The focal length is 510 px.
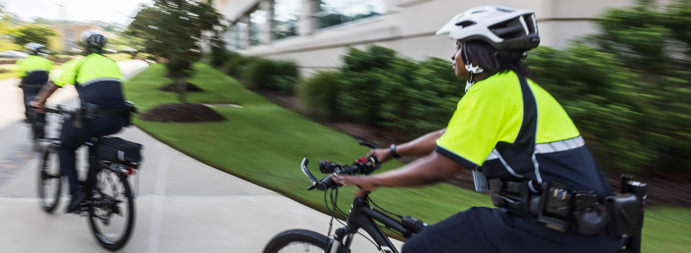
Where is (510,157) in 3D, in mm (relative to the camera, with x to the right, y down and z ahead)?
(561, 107, 1745)

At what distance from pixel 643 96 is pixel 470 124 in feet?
15.2

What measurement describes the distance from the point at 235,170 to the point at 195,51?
5830 mm

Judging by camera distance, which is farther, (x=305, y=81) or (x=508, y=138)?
(x=305, y=81)

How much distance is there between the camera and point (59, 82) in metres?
4.26

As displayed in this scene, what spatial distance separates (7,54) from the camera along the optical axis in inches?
1305

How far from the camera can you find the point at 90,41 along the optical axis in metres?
4.31

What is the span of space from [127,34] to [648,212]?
10.5 meters

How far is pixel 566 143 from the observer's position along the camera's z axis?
1.74m

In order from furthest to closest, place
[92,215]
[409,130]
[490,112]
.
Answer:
[409,130] → [92,215] → [490,112]

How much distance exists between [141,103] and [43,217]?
9946 mm

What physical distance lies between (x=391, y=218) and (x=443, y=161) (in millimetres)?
641

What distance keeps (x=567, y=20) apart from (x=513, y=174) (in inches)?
264

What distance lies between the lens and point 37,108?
4535 millimetres

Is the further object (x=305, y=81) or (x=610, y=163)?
(x=305, y=81)

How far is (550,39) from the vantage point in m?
7.70

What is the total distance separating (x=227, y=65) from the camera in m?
23.4

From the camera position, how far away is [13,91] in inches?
682

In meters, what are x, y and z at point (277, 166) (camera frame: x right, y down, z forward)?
(-0.96, 0.56, 7.21)

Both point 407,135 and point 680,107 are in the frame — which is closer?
point 680,107

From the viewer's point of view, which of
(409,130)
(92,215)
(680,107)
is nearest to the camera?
(92,215)

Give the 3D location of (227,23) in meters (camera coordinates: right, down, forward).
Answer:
(-7.32, -6.37, 31.78)

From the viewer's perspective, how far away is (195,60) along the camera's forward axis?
460 inches
